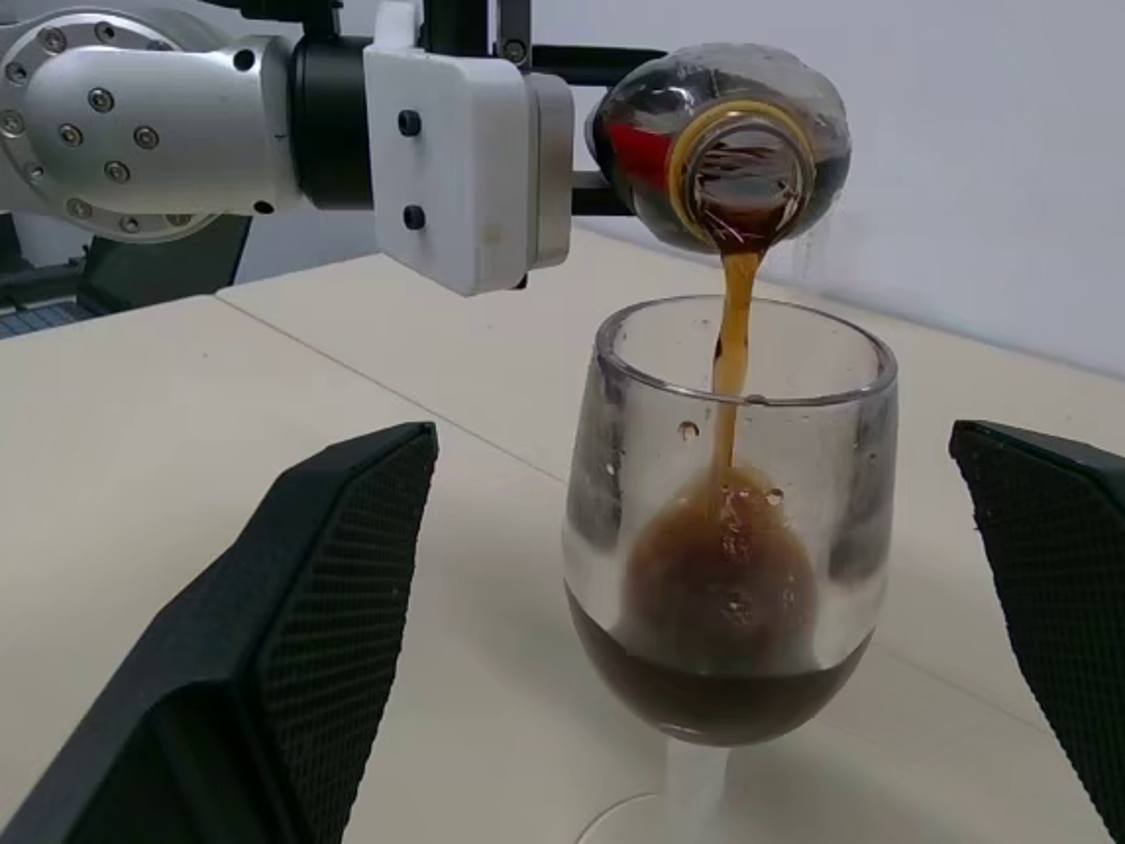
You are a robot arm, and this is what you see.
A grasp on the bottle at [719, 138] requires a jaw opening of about 5.2 centimetres.
